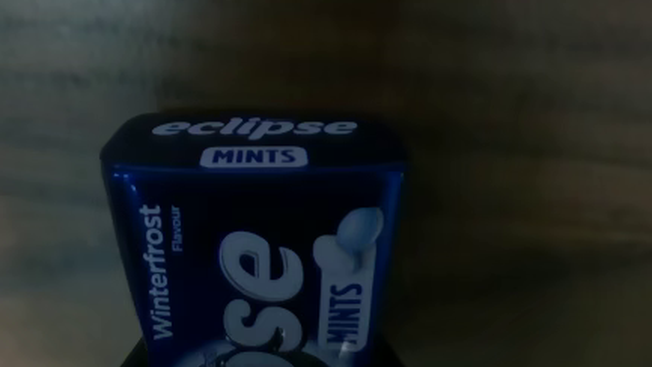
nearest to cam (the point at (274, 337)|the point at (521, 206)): The point at (274, 337)
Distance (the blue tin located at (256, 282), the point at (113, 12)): 4.6 cm
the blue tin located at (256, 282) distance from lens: 6.5 cm
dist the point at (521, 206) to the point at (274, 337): 5.0 cm
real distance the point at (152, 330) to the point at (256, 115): 3.6 cm
